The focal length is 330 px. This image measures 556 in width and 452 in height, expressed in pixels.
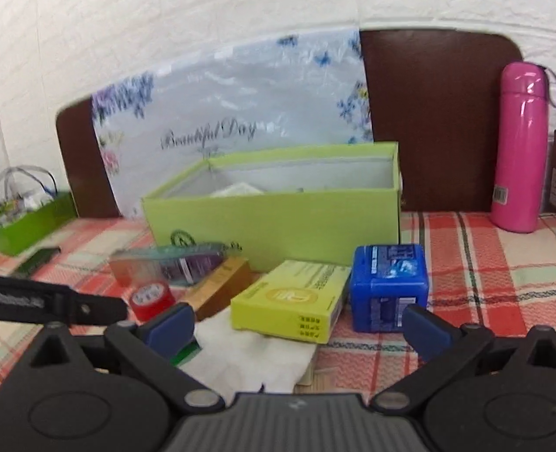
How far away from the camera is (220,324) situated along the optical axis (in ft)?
0.70

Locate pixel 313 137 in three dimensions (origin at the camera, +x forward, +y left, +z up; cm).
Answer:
(42.0, -4.6, 11.8)

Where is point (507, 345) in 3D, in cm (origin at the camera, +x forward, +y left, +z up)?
(7.0, -6.4, -3.4)

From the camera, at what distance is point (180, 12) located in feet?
1.36

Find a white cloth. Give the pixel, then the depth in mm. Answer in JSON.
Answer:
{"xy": [252, 357], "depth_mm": 185}

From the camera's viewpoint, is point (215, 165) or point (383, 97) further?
point (215, 165)

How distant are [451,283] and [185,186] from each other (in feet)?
1.14

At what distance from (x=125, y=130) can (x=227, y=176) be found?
0.710 ft

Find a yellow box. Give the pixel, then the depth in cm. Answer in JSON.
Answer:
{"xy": [291, 301], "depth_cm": 20.7}

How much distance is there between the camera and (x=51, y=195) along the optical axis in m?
0.66

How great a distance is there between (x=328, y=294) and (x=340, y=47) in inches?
12.02

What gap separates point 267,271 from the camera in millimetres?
340

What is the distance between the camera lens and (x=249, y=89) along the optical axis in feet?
1.37

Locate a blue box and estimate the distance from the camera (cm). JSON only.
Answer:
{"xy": [387, 288], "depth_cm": 21.7}

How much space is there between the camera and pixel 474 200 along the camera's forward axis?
38.0 centimetres

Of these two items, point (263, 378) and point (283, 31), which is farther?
point (283, 31)

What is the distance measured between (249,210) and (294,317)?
5.45 inches

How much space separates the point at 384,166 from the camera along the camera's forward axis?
0.39 meters

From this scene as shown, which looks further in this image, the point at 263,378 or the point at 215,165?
the point at 215,165

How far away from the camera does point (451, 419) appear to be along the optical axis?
0.148 ft
